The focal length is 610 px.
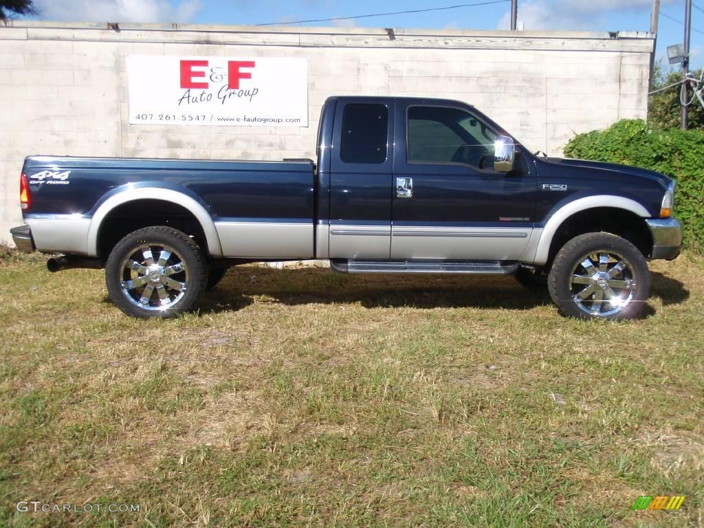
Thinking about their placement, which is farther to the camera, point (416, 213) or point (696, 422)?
point (416, 213)

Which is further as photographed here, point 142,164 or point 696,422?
point 142,164

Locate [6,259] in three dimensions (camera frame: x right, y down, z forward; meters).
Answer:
(-4.98, -0.06, 8.82)

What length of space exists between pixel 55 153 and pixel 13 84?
1.15 m

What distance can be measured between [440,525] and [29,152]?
8.77m

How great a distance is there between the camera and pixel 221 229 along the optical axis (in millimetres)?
5578

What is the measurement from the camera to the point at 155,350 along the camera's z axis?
4.78 metres

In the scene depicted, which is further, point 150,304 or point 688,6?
point 688,6

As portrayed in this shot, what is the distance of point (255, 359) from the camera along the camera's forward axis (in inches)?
182

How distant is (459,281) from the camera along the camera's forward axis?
308 inches

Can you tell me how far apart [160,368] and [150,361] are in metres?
0.18

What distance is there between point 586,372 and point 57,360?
12.7 feet

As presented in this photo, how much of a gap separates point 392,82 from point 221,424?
6870 mm

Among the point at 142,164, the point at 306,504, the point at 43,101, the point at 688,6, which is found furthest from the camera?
the point at 688,6

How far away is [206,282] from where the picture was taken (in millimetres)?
5742

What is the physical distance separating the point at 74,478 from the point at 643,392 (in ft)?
11.3

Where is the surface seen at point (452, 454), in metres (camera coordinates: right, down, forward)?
(0.53, 1.00, 3.23)

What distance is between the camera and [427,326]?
5465 millimetres

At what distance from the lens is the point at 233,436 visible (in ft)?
11.2

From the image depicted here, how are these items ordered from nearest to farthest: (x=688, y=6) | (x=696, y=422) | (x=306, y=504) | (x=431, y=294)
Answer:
(x=306, y=504) → (x=696, y=422) → (x=431, y=294) → (x=688, y=6)

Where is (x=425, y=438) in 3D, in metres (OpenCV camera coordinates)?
(0.41, 0.97, 3.40)

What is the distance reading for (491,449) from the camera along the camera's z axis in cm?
328

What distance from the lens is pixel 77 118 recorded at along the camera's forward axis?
9.07 m
